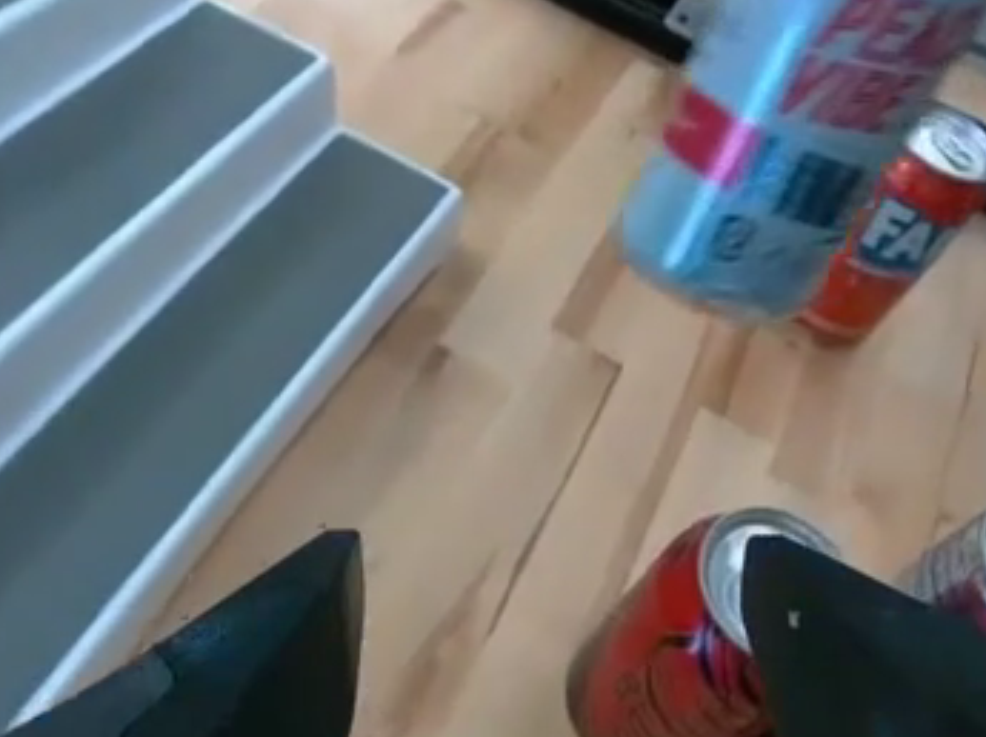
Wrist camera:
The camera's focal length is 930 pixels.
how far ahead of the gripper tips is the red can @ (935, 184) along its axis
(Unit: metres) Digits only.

0.344

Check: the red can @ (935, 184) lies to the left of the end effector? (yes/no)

no

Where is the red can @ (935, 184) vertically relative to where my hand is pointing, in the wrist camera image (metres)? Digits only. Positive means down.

-0.009

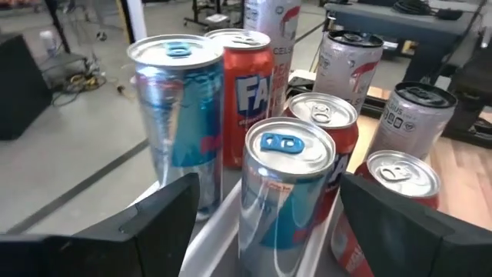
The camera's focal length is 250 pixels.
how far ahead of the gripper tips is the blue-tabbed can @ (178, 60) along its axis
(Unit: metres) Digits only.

0.040

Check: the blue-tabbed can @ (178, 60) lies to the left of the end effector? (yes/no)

yes

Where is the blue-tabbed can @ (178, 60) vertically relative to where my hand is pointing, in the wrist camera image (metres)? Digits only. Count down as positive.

-0.051

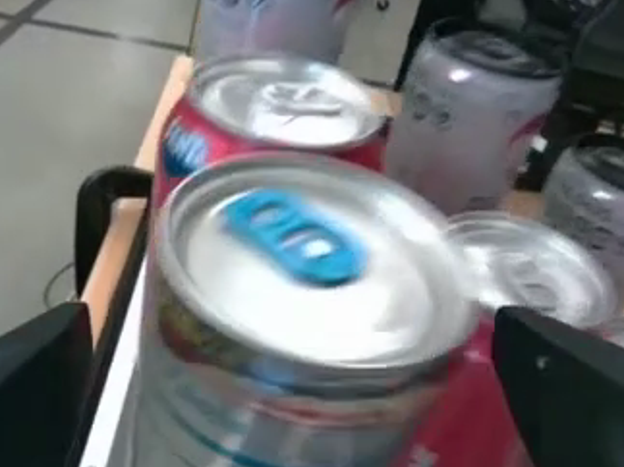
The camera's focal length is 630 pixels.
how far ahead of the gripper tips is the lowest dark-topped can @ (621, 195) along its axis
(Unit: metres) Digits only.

0.143

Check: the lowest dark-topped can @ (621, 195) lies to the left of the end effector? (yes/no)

no

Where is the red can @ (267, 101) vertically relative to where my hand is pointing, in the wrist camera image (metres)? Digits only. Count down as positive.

-0.029

